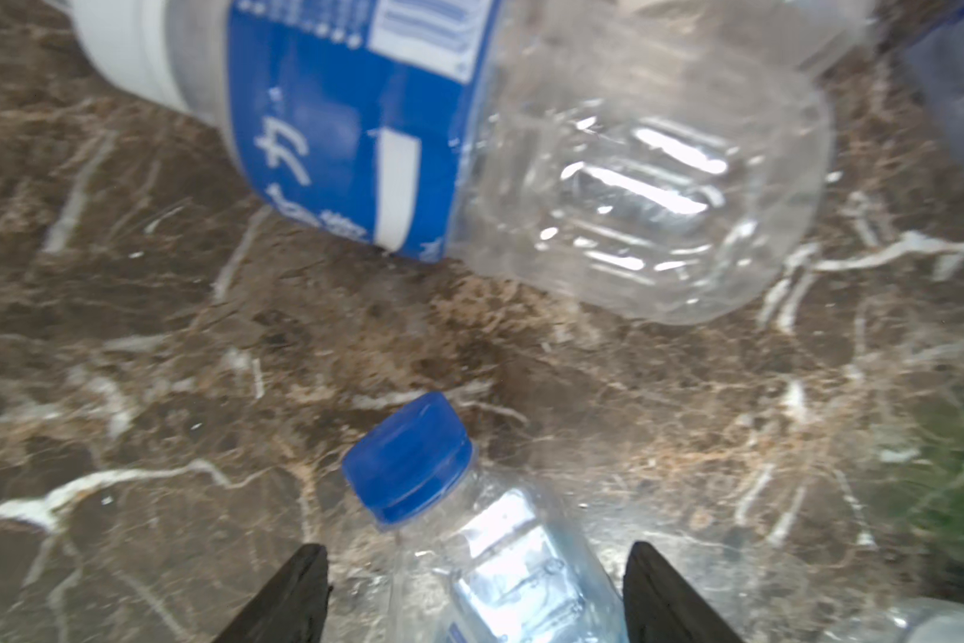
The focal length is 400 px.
If the image is given a quarter turn counterclockwise, would the white cap @ column 119, row 16 end up below or above the blue cap @ column 410, row 459?

below

Would the claim 'the white cap @ column 119, row 16 sits to the left of the blue cap @ column 410, row 459 from the camera's view' be a mistake?

no

